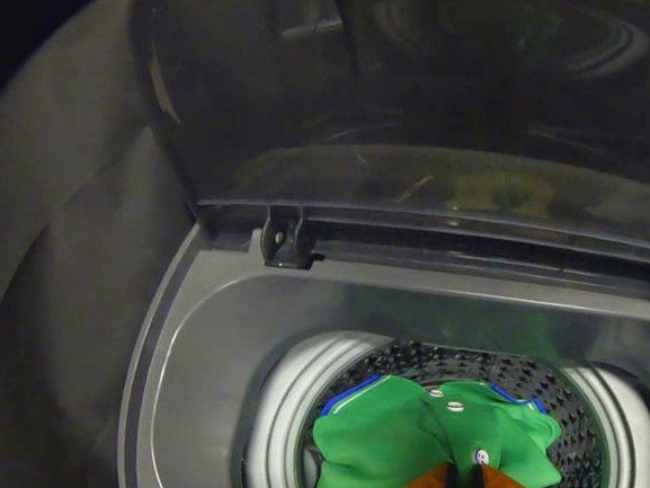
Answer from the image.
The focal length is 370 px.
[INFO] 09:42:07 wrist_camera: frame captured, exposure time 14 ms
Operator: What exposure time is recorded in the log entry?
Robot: The recorded exposure time is 14 ms.
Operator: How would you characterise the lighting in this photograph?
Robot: Dim and uneven
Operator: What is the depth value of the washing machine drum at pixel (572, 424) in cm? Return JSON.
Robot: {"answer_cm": 15.8}
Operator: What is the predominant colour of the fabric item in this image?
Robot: The fabric item is predominantly green.
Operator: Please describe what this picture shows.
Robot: The picture shows an open top-loading washing machine with a green garment inside its drum and the orange tips of a gripper at the lower edge.
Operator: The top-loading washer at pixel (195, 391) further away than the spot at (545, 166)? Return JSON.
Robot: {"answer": true}
